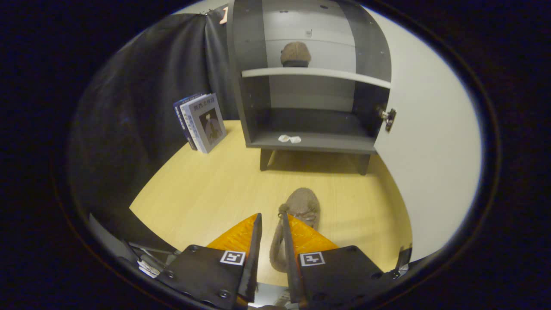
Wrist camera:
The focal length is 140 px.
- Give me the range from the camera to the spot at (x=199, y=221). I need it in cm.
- It's 31.3 centimetres away.
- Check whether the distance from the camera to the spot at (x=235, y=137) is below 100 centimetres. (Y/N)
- Y
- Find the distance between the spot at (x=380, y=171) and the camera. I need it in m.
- Around 0.381 metres.
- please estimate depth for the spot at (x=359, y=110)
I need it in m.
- Around 0.430 metres.
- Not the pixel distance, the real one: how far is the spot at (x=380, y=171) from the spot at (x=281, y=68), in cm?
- Looks like 44.6 centimetres.
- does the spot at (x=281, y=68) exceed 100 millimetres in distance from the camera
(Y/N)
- Y
